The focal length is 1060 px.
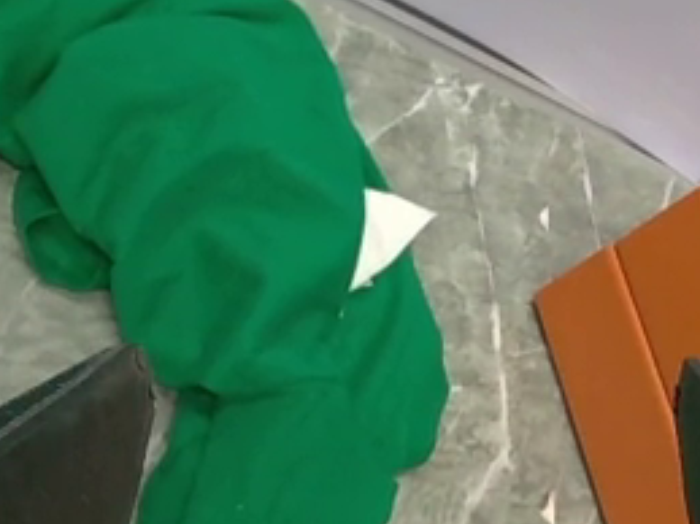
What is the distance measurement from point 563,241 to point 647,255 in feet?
0.397

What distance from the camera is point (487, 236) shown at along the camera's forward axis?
0.647m

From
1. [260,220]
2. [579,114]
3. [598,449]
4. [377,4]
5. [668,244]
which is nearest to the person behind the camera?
[260,220]

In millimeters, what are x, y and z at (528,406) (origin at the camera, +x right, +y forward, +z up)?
(103, 603, -83)

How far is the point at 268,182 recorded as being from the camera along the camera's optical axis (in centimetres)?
50.0

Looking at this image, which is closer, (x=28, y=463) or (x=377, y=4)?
(x=28, y=463)

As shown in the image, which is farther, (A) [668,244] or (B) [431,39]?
(B) [431,39]

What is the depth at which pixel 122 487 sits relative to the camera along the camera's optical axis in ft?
0.471

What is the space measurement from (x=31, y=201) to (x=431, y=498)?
242mm

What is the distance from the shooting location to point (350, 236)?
0.518 meters

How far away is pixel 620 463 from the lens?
0.578 m

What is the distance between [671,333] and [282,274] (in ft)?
0.697

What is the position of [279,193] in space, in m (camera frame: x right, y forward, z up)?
(-0.032, 0.502, 0.032)

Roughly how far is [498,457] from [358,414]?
4.36 inches

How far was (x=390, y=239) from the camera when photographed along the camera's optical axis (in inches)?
21.92

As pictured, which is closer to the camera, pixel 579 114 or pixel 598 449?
pixel 598 449

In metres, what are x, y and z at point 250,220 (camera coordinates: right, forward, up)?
(-0.045, 0.496, 0.019)

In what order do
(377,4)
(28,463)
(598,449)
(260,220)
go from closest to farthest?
(28,463) → (260,220) → (598,449) → (377,4)

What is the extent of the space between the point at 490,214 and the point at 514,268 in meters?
0.038

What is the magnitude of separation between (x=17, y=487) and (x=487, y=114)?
0.612m

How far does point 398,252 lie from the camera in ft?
1.827

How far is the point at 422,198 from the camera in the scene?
63.2cm

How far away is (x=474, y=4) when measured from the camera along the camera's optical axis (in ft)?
2.263
